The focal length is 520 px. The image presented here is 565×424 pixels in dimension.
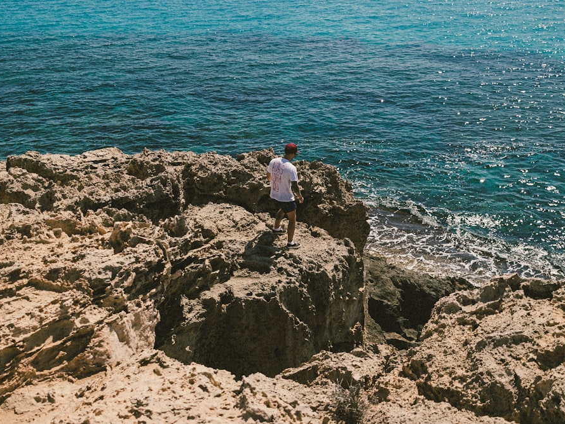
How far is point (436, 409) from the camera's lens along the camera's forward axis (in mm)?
5376

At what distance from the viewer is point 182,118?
25.7 m

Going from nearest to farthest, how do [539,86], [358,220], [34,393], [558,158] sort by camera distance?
[34,393] < [358,220] < [558,158] < [539,86]

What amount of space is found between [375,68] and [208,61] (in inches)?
454

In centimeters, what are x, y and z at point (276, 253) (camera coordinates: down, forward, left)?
(66, 832, 9)

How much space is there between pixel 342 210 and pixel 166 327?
529 cm

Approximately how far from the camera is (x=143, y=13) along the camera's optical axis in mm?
56391

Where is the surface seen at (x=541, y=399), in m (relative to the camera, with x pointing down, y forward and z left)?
(1.90, 5.25, -2.63)

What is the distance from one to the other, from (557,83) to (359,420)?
31409 millimetres

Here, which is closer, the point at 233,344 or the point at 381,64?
the point at 233,344

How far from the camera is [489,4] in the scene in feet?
202

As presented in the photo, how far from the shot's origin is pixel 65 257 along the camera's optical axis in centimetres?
656

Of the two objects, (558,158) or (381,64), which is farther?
(381,64)

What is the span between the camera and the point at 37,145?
21.6 m

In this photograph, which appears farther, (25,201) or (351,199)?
(351,199)

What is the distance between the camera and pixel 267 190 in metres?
10.2

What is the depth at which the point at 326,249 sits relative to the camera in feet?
28.9

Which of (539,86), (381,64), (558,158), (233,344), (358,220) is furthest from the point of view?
(381,64)

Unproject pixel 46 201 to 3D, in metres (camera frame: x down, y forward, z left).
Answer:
(-0.18, 8.72, 3.98)

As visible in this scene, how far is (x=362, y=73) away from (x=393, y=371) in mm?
29798

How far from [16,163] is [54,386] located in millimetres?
6128

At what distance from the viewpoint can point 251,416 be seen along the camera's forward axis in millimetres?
4948

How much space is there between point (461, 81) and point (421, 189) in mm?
15433
